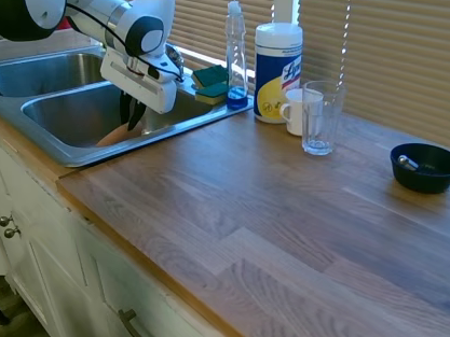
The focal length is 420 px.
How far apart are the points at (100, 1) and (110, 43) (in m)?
0.077
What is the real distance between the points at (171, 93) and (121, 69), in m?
0.139
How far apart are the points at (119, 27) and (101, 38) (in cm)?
5.0
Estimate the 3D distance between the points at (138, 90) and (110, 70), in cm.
9.0
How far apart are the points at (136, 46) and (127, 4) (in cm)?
8.0
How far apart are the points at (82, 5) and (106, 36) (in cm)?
20.6
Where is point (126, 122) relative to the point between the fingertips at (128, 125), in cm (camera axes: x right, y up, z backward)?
-0.4, 0.7, 0.7
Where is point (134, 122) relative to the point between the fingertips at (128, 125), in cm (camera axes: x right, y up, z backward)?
1.9, 0.5, 2.0
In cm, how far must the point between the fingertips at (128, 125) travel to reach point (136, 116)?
4.5
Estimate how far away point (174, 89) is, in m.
0.960
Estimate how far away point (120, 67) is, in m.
0.983
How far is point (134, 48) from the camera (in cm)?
81.4
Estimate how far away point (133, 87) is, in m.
0.983
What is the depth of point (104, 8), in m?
0.796
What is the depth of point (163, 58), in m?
0.947
